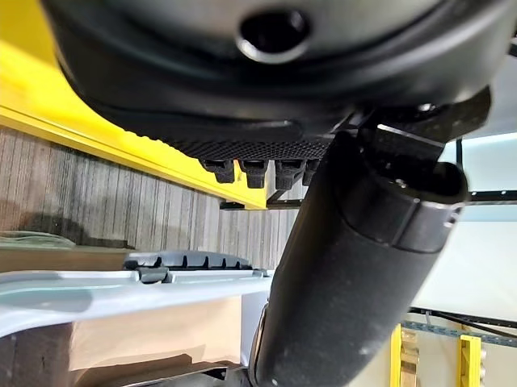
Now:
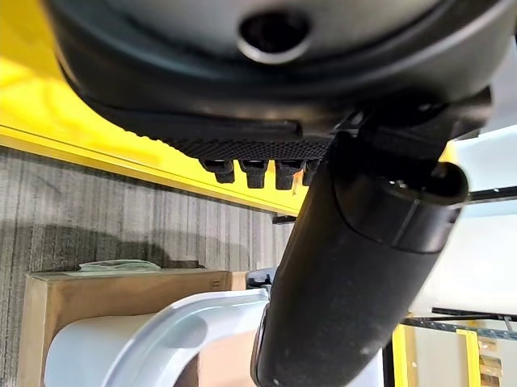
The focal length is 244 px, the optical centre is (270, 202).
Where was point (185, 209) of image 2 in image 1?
[114, 182]
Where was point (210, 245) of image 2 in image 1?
[143, 225]
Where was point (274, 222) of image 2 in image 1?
[221, 207]
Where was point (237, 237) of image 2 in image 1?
[177, 219]
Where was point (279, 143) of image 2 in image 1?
on the gripper
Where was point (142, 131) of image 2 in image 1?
on the gripper
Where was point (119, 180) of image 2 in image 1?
[31, 139]
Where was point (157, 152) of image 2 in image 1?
[70, 110]
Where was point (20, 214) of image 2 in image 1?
out of view
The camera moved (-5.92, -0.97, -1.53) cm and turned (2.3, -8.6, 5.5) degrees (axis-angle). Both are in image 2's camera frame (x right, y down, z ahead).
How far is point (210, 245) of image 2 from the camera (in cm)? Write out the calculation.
Match in image 1: (143, 225)
Lens distortion: small
Corrected for the turn = (143, 225) rotated by (-2.3, 8.6, -5.5) degrees = (189, 243)
Parallax in x = 189 - 210 = -21 px
Pixels from centre = 189 - 270 = -81 px
Depth = (focal length * move right - pixels from centre * move ahead) / parallax = (244 * (-5.92) - (-81) * (-1.53)) / (-21) = (-1444.48 - 123.93) / (-21) = -1568.41 / (-21) = 74.7 cm
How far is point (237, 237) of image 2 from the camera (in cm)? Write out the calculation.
Match in image 1: (177, 219)
Lens distortion: small
Corrected for the turn = (177, 219) rotated by (-2.3, 8.6, -5.5) degrees = (219, 235)
Parallax in x = 219 - 237 = -18 px
Pixels from centre = 219 - 270 = -51 px
Depth = (focal length * move right - pixels from centre * move ahead) / parallax = (244 * (-5.92) - (-51) * (-1.53)) / (-18) = (-1444.48 - 78.03) / (-18) = -1522.51 / (-18) = 84.6 cm
